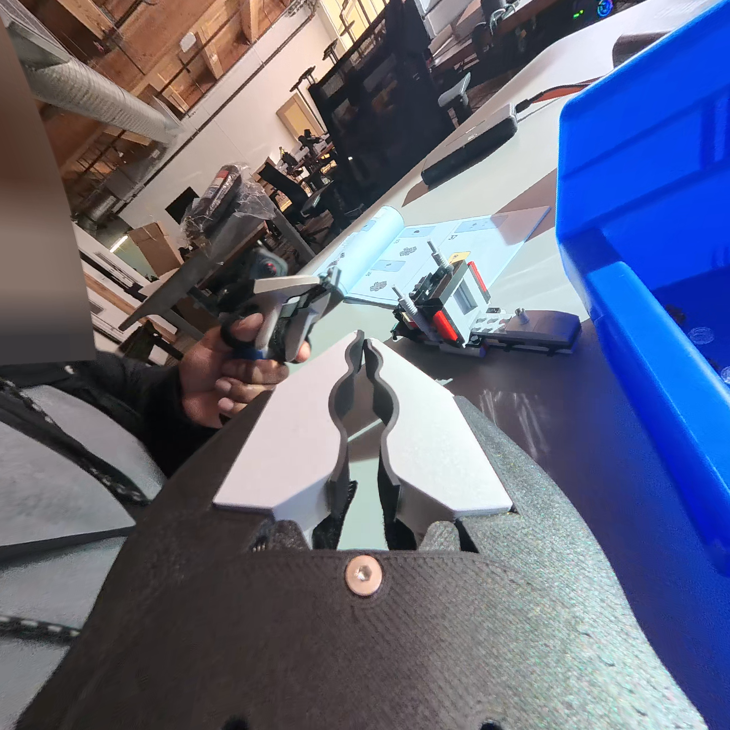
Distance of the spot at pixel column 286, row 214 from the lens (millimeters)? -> 3704 millimeters
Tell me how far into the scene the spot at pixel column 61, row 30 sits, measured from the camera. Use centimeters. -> 331.3 centimeters
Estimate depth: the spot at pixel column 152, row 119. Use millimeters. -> 4418 millimeters
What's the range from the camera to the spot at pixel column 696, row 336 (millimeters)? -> 135 millimeters
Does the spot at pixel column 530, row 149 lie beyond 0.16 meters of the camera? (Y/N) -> Y
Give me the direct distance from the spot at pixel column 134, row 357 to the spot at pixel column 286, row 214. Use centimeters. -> 275.4 centimeters
